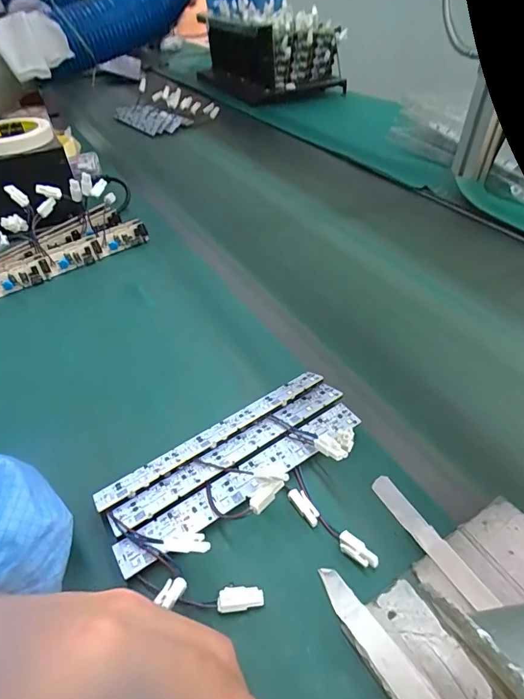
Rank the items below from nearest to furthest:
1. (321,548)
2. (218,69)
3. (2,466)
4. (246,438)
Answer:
(2,466)
(321,548)
(246,438)
(218,69)

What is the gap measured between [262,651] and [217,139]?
907 millimetres

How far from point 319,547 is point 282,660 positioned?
0.06 m

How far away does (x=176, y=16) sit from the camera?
1149 millimetres

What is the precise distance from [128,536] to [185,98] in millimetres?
967

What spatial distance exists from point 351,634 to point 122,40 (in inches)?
46.05

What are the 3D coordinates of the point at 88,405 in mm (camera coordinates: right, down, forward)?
(-280, 91, 680)

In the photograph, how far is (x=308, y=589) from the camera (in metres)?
0.26

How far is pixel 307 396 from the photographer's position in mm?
347

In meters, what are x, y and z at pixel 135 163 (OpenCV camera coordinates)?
(-0.245, -0.359, 0.808)

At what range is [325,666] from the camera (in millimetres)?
230

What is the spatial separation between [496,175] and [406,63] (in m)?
0.59

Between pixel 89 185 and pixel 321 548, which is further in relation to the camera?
pixel 89 185

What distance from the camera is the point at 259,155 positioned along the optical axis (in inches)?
31.16

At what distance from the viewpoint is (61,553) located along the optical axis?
237mm

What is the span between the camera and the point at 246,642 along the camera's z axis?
0.786 ft

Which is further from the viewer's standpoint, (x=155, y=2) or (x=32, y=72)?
(x=155, y=2)

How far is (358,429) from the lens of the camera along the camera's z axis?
1.102 ft

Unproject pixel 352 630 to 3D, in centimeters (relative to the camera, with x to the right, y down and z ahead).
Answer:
(5.1, 15.7, 23.8)

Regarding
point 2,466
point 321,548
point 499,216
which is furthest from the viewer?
point 499,216

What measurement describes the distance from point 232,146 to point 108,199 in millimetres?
402

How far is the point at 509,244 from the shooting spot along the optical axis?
0.55 m

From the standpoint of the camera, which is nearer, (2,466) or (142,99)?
(2,466)
